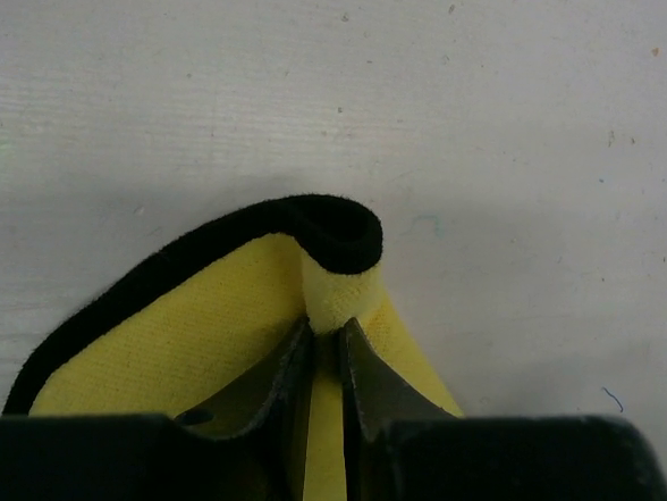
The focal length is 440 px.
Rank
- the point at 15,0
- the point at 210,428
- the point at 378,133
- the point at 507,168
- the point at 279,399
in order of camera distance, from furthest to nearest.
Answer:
the point at 507,168 → the point at 378,133 → the point at 15,0 → the point at 279,399 → the point at 210,428

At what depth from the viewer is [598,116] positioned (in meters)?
0.20

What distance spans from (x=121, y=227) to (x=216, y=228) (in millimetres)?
28

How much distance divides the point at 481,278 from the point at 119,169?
142 millimetres

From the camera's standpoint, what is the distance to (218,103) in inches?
5.58

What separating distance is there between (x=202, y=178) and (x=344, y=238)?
0.161ft

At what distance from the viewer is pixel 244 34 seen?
5.57 inches

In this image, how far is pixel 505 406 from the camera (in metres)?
0.20

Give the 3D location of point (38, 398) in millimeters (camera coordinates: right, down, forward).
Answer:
(-86, 43, 131)

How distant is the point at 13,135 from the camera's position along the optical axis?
12.5 centimetres

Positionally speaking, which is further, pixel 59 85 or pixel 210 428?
pixel 59 85

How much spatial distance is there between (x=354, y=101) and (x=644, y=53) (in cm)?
15.4

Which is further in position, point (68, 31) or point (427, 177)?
point (427, 177)

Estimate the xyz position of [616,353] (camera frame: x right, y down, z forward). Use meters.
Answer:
(0.148, 0.054, 0.222)

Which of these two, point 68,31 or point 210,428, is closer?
point 210,428

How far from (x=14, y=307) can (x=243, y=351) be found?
6.6 centimetres

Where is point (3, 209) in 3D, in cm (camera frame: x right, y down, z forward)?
(-9.2, -1.1, 12.6)

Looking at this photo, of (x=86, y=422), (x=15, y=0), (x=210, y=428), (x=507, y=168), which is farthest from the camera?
(x=507, y=168)

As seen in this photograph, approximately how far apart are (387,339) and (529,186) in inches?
3.62

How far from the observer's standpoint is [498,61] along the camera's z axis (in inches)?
6.90

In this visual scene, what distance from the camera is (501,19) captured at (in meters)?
0.17

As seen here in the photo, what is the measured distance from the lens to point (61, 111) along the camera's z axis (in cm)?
12.8

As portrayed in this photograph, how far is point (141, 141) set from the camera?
0.14 m
